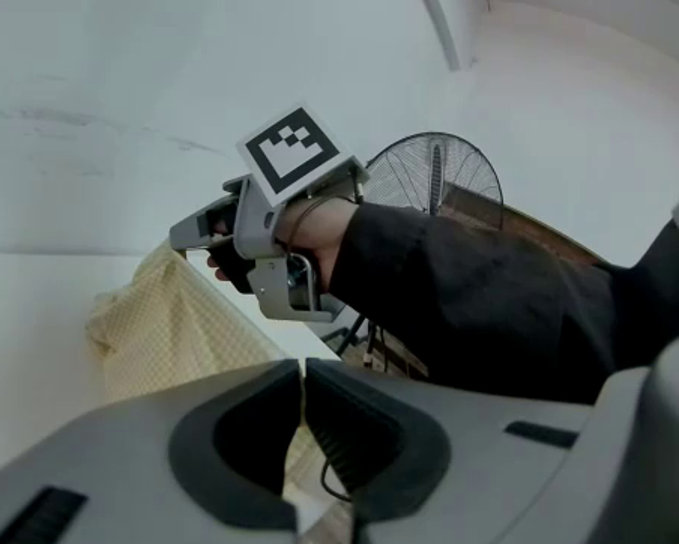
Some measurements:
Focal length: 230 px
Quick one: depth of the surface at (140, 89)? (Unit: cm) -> 24.2
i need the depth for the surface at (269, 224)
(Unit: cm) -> 14.6
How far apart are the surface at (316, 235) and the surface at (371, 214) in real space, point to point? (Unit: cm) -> 4.4
